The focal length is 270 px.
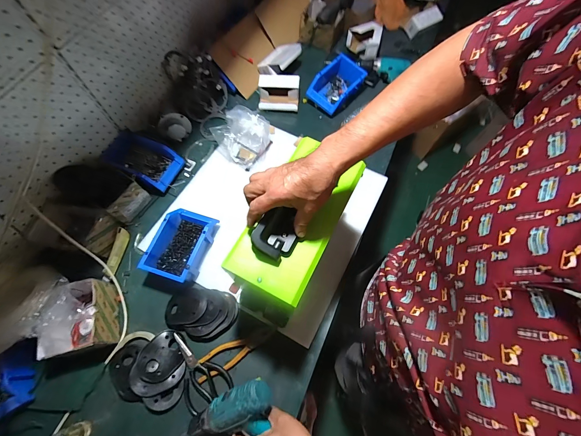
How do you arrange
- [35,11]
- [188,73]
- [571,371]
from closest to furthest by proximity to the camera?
[571,371]
[35,11]
[188,73]

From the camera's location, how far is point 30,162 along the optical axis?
58.6 cm

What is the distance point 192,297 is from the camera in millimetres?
647

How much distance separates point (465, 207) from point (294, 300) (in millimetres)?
265

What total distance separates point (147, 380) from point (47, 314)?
0.235m

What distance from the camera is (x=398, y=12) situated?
1.123 m

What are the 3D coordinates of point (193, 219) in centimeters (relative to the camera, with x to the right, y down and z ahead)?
(-25.5, 0.5, 70.9)

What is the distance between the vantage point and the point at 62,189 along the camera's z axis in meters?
0.647

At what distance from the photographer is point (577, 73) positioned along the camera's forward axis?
0.207m

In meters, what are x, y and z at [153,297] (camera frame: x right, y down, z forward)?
(-0.342, 0.199, 0.678)

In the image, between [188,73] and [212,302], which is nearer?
[212,302]

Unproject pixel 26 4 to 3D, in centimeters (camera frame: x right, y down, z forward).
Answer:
(-46.7, -37.8, 48.1)

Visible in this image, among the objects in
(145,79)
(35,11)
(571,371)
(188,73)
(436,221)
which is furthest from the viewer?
(188,73)

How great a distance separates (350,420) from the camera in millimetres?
1217

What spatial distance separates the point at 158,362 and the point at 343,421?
1009mm

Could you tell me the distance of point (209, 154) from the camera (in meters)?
0.838

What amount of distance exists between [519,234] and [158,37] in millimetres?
933

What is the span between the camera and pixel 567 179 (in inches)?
7.27

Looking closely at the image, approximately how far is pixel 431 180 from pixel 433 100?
5.087ft

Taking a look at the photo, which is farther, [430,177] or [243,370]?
[430,177]

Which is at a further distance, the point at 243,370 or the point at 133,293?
the point at 133,293

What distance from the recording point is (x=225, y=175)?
2.695 ft

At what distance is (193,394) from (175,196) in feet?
1.634
